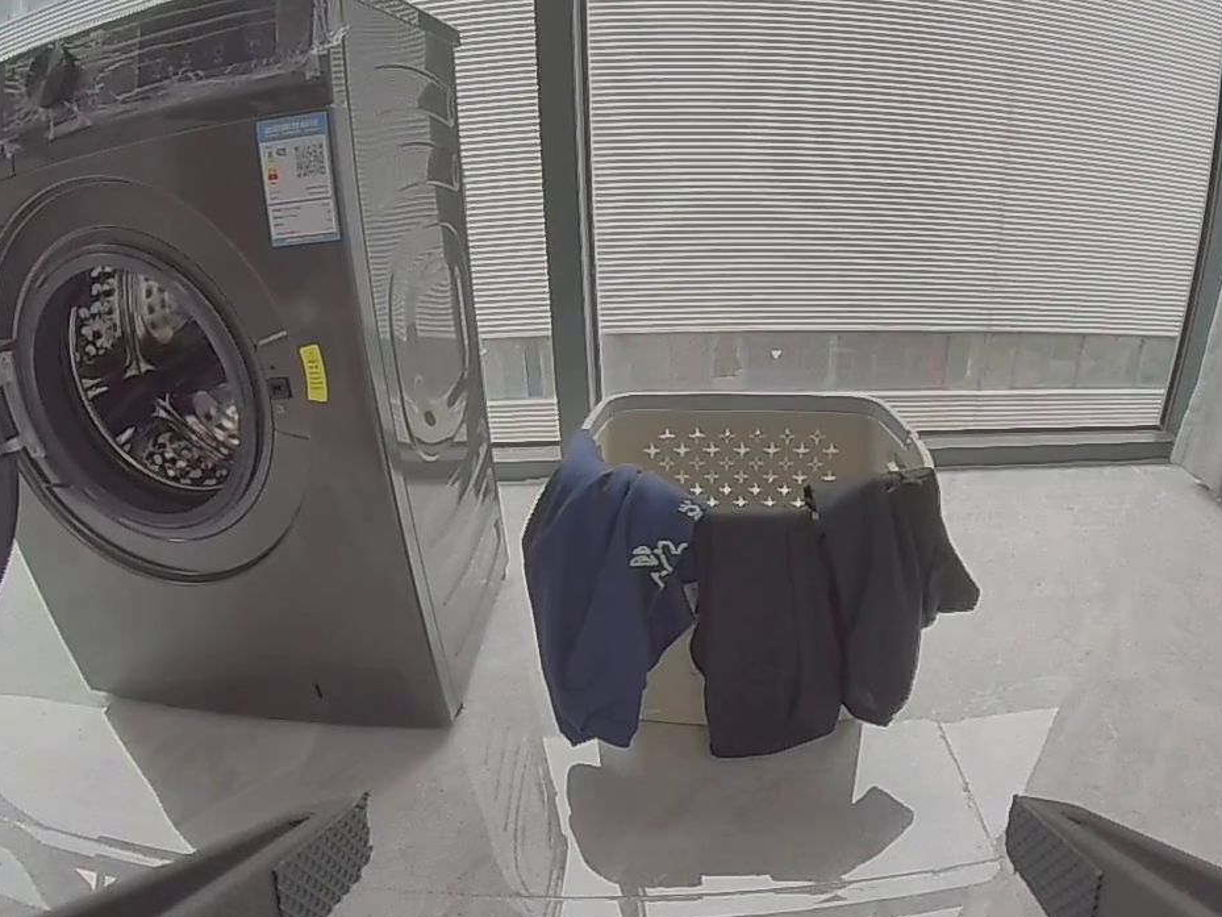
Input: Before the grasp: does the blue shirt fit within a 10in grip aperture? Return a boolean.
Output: true
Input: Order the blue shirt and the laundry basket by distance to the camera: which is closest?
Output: the blue shirt
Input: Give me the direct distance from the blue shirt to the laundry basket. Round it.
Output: 13in
